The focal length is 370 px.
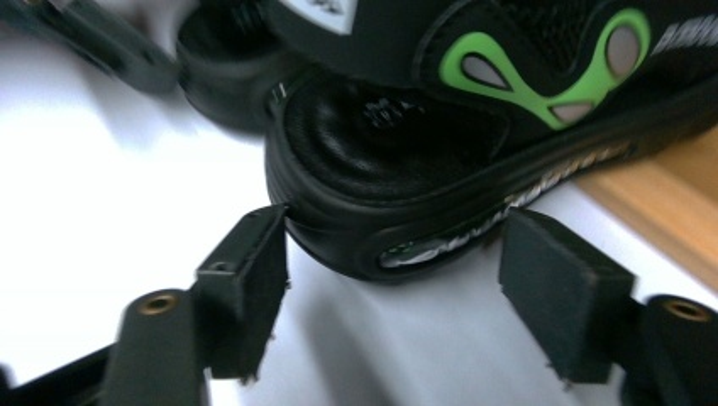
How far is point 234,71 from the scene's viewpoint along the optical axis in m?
0.13

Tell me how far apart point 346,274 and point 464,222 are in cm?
3.9

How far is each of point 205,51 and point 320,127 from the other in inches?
2.34

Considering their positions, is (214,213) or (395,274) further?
(214,213)

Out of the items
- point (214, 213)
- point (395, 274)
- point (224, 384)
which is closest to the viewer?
point (224, 384)

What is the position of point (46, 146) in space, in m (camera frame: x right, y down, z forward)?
(-0.137, -0.025, 0.161)

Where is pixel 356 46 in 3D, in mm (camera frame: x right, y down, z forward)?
(0, -35, 81)

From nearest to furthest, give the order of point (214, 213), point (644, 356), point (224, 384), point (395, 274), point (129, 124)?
point (644, 356), point (224, 384), point (395, 274), point (214, 213), point (129, 124)

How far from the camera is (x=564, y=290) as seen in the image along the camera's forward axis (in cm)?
7.0

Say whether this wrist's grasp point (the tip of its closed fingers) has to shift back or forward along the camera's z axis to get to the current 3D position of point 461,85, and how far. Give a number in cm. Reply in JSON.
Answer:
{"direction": "back", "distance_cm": 2.4}

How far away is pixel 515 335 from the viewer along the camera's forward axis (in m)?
0.11

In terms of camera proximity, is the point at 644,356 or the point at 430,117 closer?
the point at 644,356

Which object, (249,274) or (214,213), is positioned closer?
(249,274)

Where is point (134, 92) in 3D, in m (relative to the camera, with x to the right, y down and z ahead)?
(-0.109, -0.054, 0.177)

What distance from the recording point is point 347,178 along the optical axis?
0.314 ft

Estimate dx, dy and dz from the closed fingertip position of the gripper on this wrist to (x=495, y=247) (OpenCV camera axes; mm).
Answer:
(35, 8, 6)

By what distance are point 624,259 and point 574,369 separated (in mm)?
68

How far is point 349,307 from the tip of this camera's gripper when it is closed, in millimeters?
28

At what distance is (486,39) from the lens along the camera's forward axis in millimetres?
82

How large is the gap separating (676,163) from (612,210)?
3.2 cm

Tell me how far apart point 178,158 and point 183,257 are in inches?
1.85

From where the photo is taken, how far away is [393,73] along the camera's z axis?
0.08 metres

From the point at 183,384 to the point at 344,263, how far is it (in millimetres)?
65

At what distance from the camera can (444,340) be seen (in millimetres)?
108

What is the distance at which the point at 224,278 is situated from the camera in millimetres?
65

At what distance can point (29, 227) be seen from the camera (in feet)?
0.45

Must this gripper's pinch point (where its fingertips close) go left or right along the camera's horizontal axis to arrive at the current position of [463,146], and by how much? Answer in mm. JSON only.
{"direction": "right", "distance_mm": 22}
